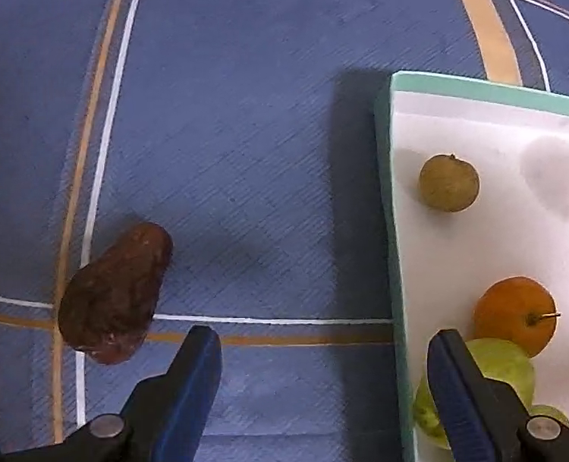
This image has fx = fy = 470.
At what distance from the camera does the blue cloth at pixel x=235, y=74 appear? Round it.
~21 cm.
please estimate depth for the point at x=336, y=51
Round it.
~22 cm.
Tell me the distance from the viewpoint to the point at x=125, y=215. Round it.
~18 cm.
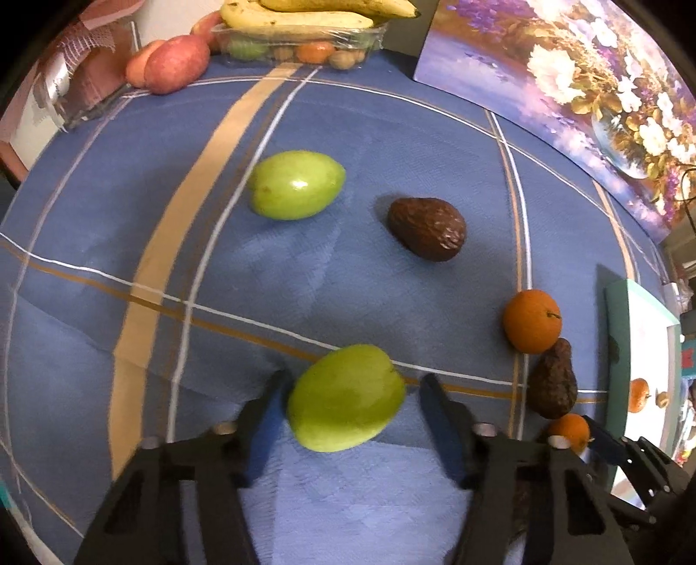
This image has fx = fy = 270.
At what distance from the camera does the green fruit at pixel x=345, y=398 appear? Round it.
~9 cm.
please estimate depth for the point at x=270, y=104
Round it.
~17 cm.
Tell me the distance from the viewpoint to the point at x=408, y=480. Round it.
~11 cm.
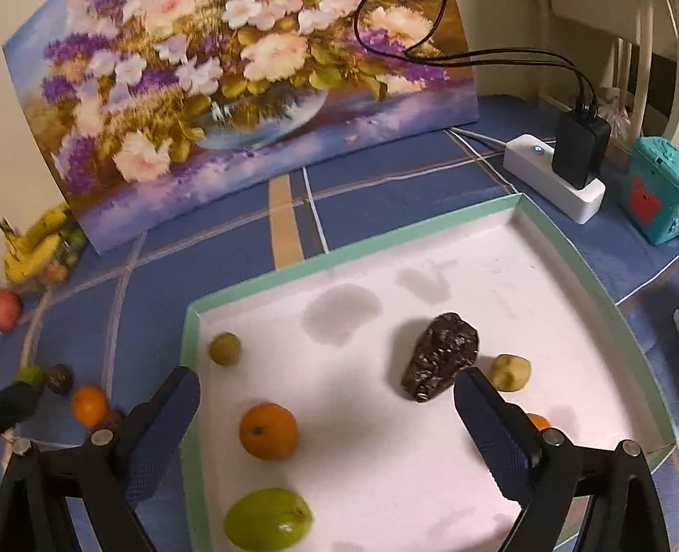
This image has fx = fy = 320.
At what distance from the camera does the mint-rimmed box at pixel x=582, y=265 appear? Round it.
~18 cm.
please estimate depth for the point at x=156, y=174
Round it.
~35 cm.
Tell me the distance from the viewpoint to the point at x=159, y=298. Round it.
~29 cm.
